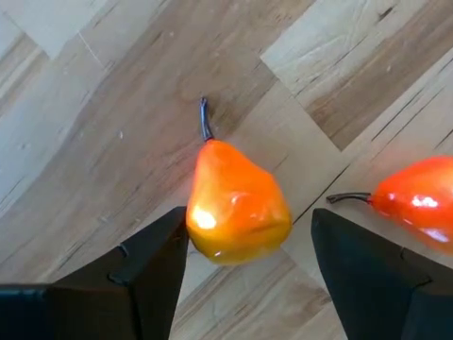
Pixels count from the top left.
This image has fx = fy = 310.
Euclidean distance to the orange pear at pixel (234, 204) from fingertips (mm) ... 30
